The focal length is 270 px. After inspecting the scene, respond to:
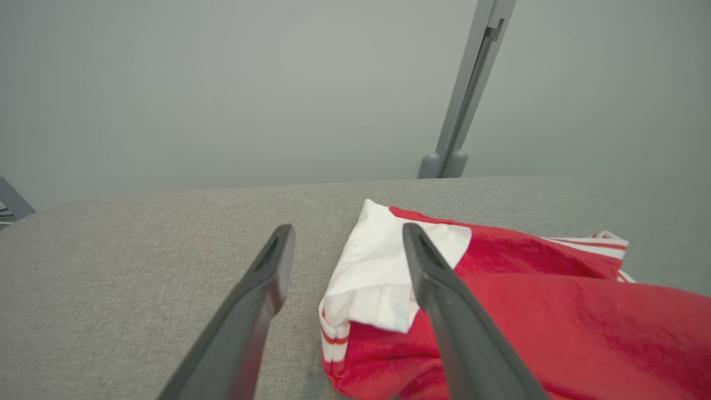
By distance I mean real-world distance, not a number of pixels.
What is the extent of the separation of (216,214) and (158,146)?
37.1 centimetres

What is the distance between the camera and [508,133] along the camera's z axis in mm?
610

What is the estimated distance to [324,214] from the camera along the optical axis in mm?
280

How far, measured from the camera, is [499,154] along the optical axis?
650 mm

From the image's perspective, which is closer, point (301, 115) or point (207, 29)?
point (207, 29)

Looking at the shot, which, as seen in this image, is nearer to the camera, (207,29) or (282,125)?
(207,29)

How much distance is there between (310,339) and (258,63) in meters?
0.45

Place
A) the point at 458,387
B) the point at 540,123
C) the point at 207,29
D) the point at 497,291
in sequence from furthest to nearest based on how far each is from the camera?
the point at 540,123 → the point at 207,29 → the point at 497,291 → the point at 458,387

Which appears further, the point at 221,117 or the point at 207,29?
the point at 221,117

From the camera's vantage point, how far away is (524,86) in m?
0.54

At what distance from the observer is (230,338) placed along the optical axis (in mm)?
62

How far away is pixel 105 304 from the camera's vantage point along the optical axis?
0.652 ft

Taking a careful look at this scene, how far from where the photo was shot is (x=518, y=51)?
0.49m

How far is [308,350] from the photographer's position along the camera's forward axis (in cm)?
17.8

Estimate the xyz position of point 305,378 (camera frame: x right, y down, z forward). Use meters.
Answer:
(-0.031, 0.101, 0.166)

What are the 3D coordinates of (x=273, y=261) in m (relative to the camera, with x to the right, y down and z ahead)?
(-0.025, 0.014, 0.083)

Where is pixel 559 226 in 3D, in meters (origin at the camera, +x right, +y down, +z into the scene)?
(0.207, 0.012, 0.273)

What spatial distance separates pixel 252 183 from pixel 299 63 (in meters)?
0.27

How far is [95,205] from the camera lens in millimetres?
288

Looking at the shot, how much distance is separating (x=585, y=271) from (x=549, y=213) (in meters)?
0.13

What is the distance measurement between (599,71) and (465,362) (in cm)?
73.8

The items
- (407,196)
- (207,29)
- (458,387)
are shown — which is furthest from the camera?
(207,29)

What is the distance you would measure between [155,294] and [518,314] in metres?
0.26
